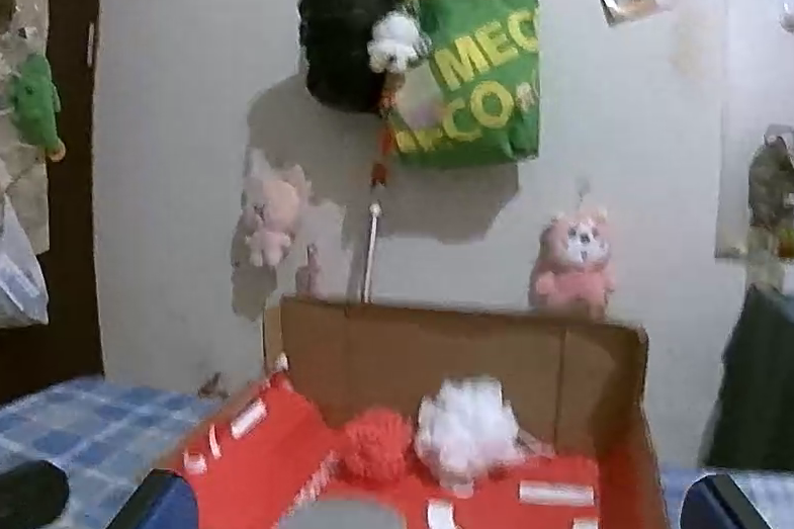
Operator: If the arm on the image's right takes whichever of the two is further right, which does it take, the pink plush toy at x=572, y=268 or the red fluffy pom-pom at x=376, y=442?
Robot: the pink plush toy
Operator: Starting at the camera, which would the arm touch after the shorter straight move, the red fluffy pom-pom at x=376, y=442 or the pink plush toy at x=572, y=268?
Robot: the red fluffy pom-pom
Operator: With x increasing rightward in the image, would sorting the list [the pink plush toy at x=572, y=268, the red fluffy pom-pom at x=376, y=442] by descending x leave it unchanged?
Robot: yes
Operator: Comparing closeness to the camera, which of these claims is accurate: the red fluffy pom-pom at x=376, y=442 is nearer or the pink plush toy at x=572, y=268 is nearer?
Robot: the red fluffy pom-pom is nearer
